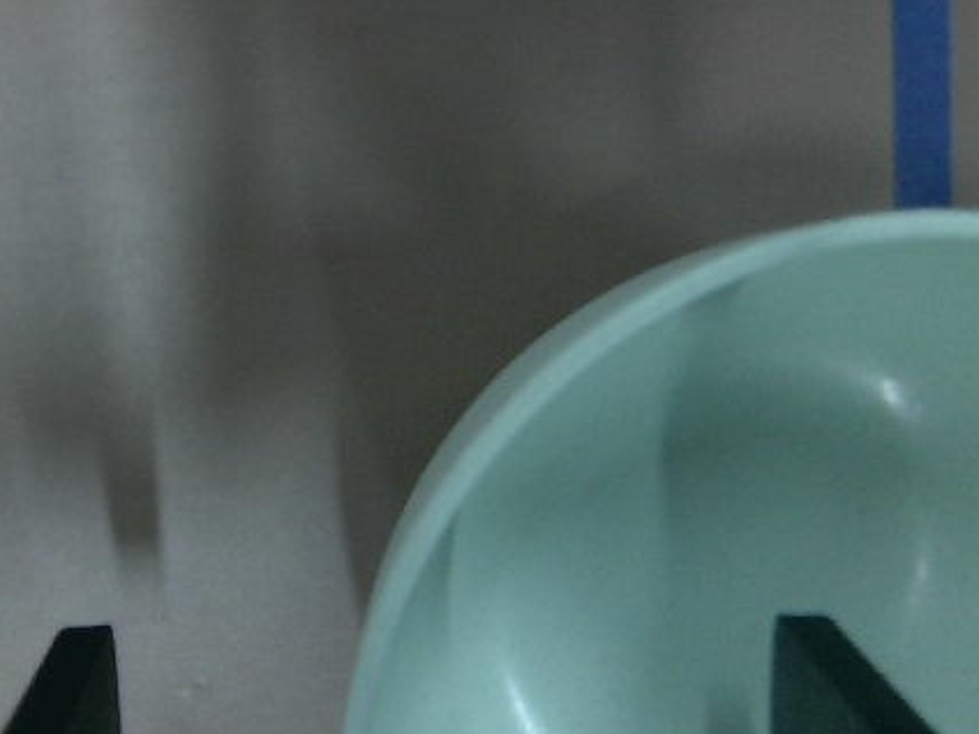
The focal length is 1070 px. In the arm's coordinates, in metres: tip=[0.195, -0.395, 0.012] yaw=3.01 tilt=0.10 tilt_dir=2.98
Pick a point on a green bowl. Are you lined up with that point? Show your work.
Green bowl: at (818, 418)
Going straight down, the gripper lands at: (438, 644)
Error right in the image ≈ 0.065 m
Error up in the image ≈ 0.029 m
Image right, in the arm's axes = (cos(yaw), sin(yaw)) = (cos(3.01), sin(3.01)) = (-0.991, 0.131)
Image up, in the arm's axes = (-sin(yaw), cos(yaw)) = (-0.131, -0.991)
Move = error right × image right + error up × image up = 0.065 × (-0.991, 0.131) + 0.029 × (-0.131, -0.991) = (-0.068, -0.020) m
Target = tip + move = (0.195, -0.395) + (-0.068, -0.020) = (0.127, -0.415) m
Distance to move = √((-0.068)² + (-0.020)²) = 0.071 m
Lined up (within 0.02 m)? 0.071 ≥ 0.02, so no
